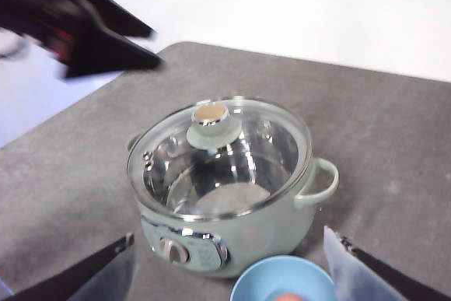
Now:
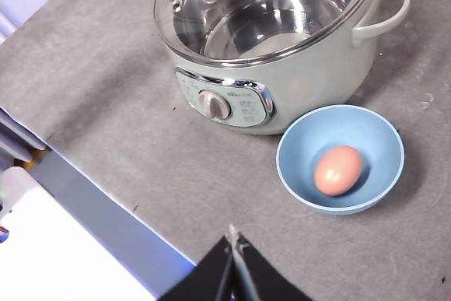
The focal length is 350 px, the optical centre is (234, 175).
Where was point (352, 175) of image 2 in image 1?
out of view
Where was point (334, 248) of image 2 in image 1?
out of view
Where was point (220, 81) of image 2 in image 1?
[180, 231]
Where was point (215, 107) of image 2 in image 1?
[175, 253]
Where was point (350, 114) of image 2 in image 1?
[296, 265]
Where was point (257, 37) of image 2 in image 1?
[216, 186]
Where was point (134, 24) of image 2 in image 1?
[104, 163]
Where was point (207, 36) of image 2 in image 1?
[170, 187]
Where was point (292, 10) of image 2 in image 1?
[246, 167]
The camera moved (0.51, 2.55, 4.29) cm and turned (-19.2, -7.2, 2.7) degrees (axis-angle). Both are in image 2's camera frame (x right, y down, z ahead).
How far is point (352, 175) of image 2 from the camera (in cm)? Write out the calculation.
Match in image 1: out of view, so can't triangulate
Estimated depth ≈ 35.5 cm
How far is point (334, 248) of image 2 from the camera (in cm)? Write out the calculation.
Match in image 1: out of view, so can't triangulate
Estimated depth ≈ 36.1 cm
